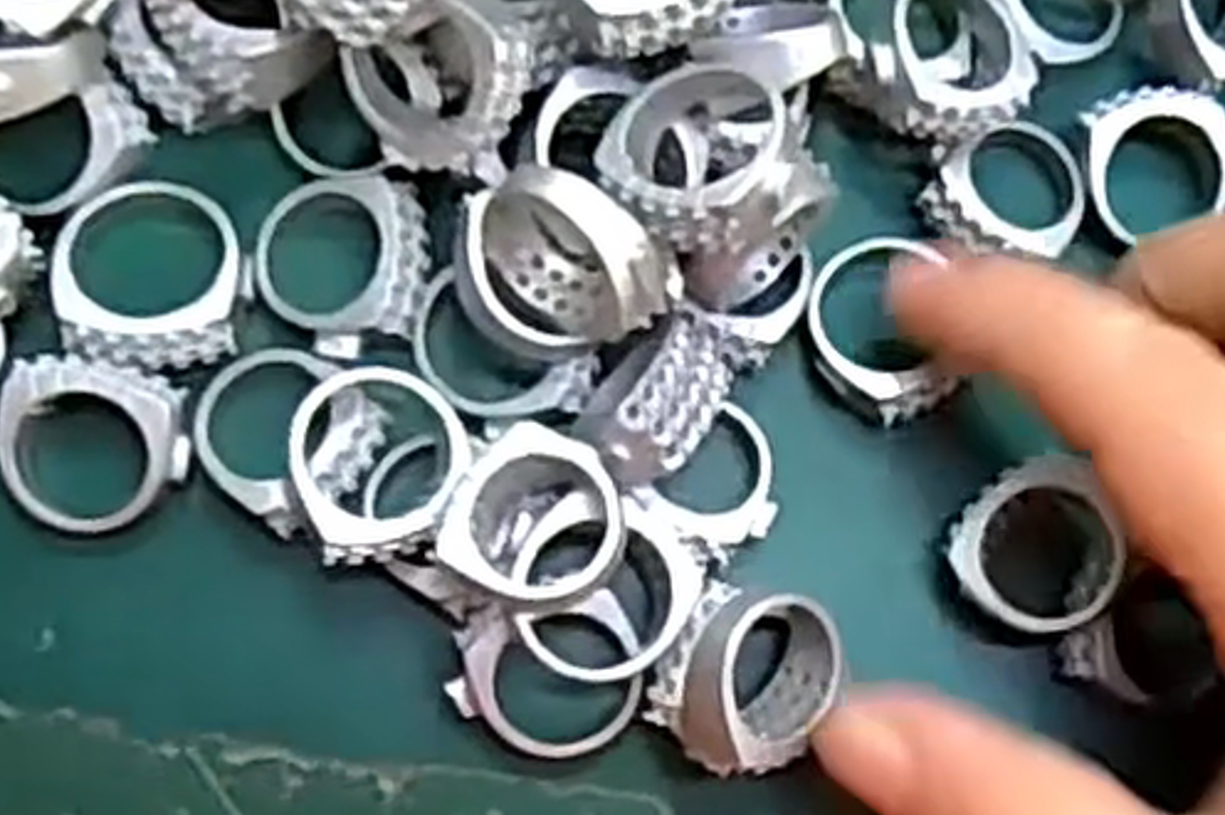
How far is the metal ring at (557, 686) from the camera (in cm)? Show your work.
Endpoints: (456, 644), (642, 709)
Physical size: about 2.6 cm
Apparent size = sqrt((642 - 456)^2 + (709 - 644)^2) = 197 px
Focal length: about 1730 px
Distance = focal length * physical size / apparent size = 1730 * 2.6 / 197 = 22.8 cm
